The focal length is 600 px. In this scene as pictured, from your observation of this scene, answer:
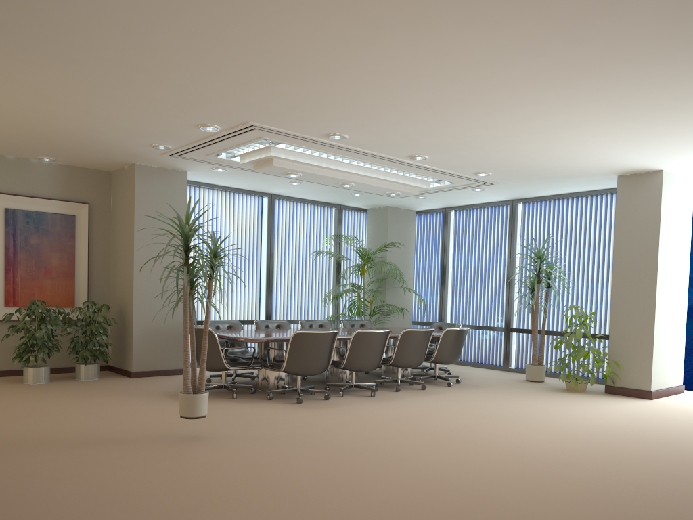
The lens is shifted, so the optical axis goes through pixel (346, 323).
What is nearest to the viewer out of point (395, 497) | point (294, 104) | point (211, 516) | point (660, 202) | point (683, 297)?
point (211, 516)

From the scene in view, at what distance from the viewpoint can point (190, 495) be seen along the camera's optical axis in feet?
12.2

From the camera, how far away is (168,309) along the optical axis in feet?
28.9

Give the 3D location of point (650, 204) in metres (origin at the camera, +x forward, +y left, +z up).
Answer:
(7.96, -4.05, 1.58)

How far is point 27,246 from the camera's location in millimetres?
8344

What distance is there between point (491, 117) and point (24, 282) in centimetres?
659

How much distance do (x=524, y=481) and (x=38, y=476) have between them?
332 cm

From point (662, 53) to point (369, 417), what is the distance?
407cm

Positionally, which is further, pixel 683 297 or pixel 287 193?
pixel 287 193

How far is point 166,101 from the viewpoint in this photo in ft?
18.5

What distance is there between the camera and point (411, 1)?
3.58 meters

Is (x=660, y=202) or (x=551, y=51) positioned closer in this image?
(x=551, y=51)

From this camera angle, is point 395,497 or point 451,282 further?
point 451,282

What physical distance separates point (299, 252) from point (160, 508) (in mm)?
8200

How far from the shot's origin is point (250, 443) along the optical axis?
16.6 ft

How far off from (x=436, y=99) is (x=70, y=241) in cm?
596

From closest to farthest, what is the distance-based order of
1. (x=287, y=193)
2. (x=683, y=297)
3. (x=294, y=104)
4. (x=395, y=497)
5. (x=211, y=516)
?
(x=211, y=516) < (x=395, y=497) < (x=294, y=104) < (x=683, y=297) < (x=287, y=193)

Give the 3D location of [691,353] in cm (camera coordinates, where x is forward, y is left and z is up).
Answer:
(3059, -1771, -152)

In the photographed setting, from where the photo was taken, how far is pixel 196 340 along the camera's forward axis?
7093 millimetres

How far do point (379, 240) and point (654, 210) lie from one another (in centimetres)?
524

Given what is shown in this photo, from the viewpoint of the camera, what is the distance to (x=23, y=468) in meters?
4.17

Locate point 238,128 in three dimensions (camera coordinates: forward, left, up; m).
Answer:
(6.41, 1.16, 2.09)

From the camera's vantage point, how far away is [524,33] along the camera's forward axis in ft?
13.0
